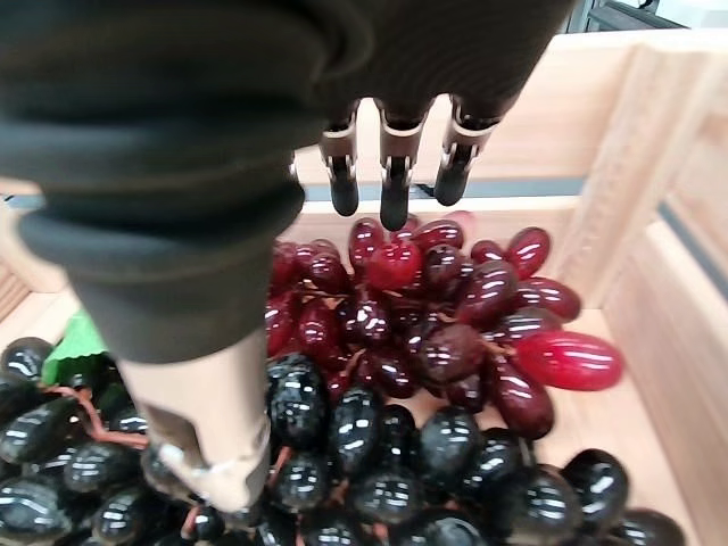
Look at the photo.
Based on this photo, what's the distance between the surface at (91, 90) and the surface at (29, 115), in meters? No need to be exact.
0.01 meters
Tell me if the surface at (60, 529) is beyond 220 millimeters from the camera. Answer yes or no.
no
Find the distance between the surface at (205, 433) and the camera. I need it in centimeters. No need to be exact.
8 centimeters
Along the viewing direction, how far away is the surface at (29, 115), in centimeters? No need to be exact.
4 centimeters
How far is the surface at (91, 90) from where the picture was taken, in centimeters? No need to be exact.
4 centimeters
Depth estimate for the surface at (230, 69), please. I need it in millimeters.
43 millimeters
